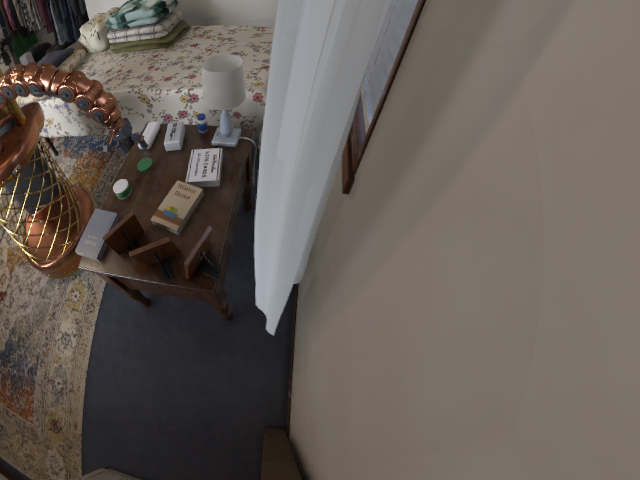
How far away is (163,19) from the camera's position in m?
1.295

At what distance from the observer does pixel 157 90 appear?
1.169 meters

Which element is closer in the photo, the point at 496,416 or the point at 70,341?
the point at 496,416

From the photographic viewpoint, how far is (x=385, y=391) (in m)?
0.222

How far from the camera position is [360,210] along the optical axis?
390 millimetres

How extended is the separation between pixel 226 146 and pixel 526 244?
1.115 meters

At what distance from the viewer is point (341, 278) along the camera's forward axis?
45.7 cm

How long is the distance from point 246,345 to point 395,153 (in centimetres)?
119.7

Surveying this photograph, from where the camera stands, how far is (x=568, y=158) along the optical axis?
7.7 cm

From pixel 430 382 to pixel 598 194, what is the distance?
14.5 centimetres

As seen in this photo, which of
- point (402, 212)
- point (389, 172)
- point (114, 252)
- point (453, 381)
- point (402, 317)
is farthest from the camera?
point (114, 252)

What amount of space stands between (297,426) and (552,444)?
91.2cm

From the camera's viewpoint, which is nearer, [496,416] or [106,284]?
[496,416]

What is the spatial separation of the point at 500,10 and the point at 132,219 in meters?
0.867

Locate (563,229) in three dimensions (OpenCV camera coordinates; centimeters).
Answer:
(9.2, -0.4, 8.0)

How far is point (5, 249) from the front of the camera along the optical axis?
3.599ft

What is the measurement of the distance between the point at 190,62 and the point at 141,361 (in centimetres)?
164.1

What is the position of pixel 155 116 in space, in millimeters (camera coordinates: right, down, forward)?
(-918, -689, 1306)

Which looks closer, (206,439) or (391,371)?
(391,371)

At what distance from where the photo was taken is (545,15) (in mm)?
73

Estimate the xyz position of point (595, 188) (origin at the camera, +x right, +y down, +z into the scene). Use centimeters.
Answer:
(9.6, -1.8, 6.5)

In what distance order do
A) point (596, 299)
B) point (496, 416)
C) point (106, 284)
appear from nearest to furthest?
1. point (596, 299)
2. point (496, 416)
3. point (106, 284)

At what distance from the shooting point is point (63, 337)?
101.4cm
